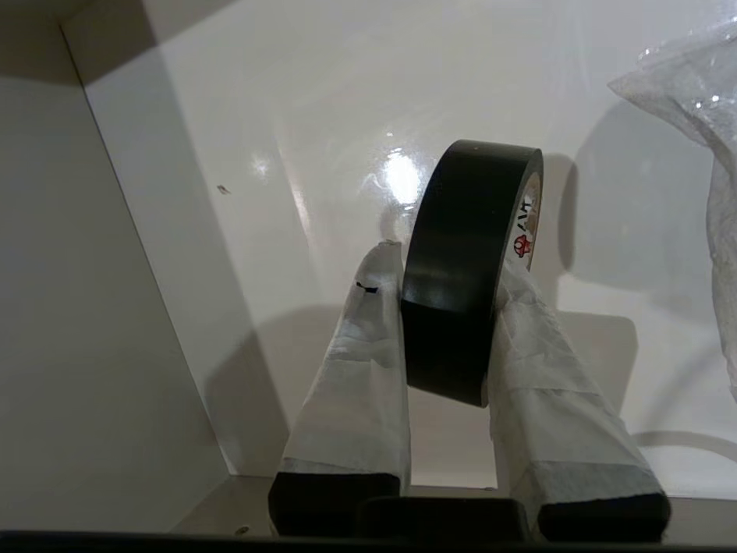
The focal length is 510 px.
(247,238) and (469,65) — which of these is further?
(247,238)

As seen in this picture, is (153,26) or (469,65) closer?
(469,65)

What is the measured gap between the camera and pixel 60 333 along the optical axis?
25.8cm

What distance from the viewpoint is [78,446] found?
255 mm

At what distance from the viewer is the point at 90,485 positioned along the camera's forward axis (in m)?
0.257

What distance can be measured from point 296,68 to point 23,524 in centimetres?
23.8

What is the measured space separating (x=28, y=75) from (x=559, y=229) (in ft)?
0.894

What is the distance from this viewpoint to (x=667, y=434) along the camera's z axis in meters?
0.206

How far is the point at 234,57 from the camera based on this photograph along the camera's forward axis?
0.802 feet

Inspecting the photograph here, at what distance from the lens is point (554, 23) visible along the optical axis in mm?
182

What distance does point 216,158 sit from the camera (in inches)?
10.52

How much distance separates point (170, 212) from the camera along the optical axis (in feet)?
0.956

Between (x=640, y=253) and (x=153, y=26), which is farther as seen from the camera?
(x=153, y=26)

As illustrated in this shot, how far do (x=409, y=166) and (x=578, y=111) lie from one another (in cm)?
7.2

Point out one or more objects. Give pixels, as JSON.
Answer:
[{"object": "black tape ring", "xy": [466, 269]}]

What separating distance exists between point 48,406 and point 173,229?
109mm

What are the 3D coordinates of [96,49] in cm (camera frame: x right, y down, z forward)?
(-14.5, -12.1, 27.8)

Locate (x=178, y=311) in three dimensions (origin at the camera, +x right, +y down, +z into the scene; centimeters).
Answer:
(-11.3, 2.1, 31.0)
